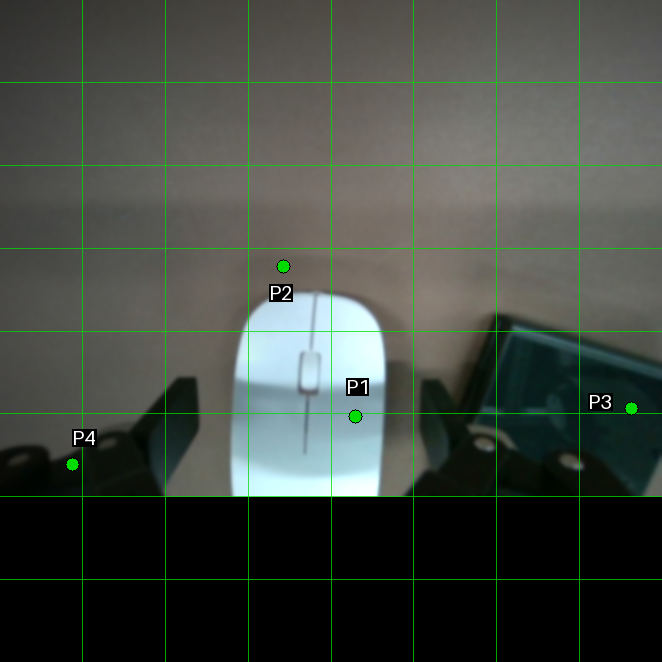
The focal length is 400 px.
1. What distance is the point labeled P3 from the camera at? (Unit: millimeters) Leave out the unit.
146
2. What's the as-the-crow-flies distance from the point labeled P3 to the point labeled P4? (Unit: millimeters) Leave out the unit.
183
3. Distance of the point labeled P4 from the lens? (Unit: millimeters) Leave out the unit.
105
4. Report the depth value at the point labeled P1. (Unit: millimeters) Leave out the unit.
144
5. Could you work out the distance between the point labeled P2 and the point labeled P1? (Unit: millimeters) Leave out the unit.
62
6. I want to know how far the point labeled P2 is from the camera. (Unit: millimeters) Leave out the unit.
159
